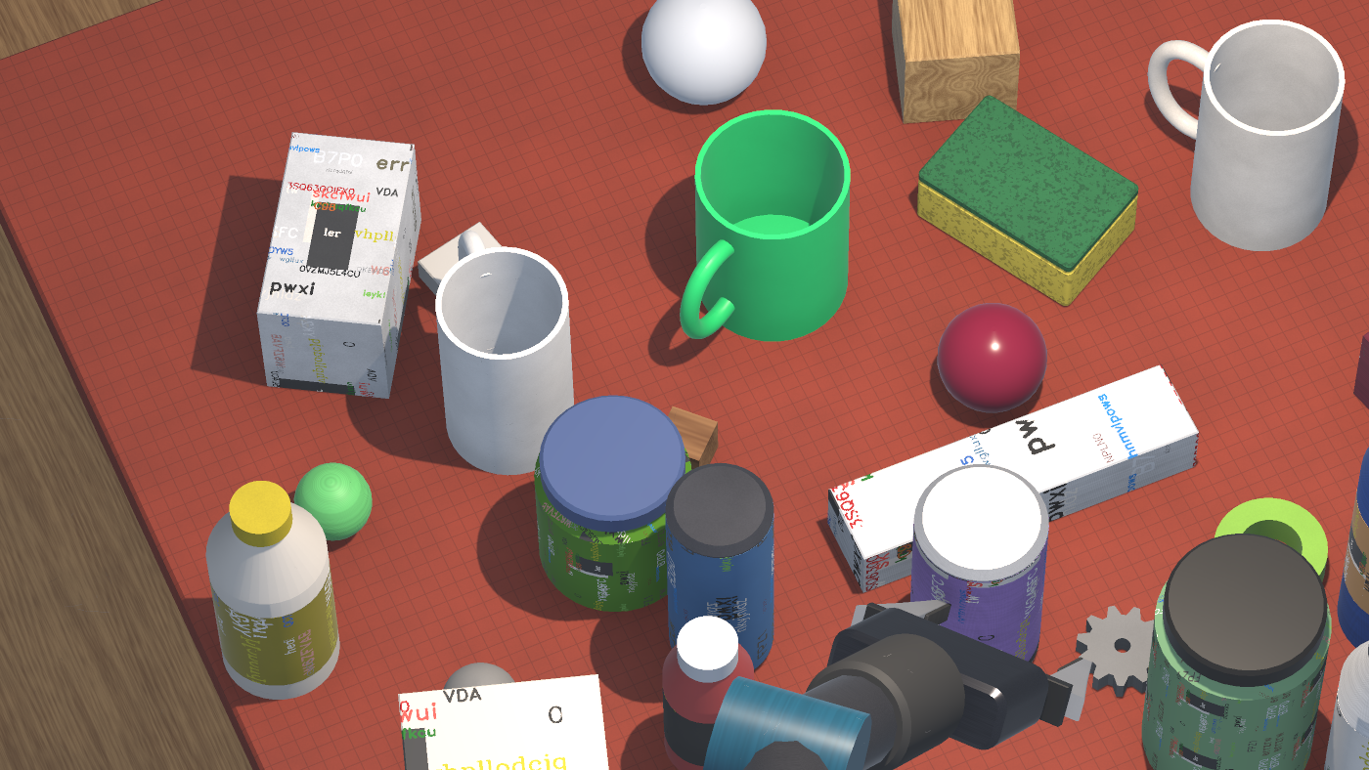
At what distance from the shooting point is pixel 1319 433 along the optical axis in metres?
3.02

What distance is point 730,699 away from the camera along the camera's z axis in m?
2.61

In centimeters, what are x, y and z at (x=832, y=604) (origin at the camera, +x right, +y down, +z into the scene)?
(7.5, 11.2, 296.8)

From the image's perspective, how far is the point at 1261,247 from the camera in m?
3.07

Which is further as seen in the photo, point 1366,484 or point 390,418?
point 390,418

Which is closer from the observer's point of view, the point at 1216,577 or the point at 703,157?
the point at 1216,577

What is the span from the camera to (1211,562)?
2.82 metres

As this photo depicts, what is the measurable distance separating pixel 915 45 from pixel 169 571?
480 millimetres

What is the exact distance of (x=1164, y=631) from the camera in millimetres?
2815

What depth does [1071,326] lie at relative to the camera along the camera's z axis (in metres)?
3.05

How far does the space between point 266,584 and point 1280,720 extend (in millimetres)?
498

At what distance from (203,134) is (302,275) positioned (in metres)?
0.17

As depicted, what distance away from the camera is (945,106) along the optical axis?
3108mm

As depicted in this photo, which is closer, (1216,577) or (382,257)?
(1216,577)

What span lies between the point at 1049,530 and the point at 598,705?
0.34 m

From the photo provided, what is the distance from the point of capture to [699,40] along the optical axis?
3.08 m

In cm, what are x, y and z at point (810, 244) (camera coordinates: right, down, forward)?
(6.4, -7.2, 297.8)
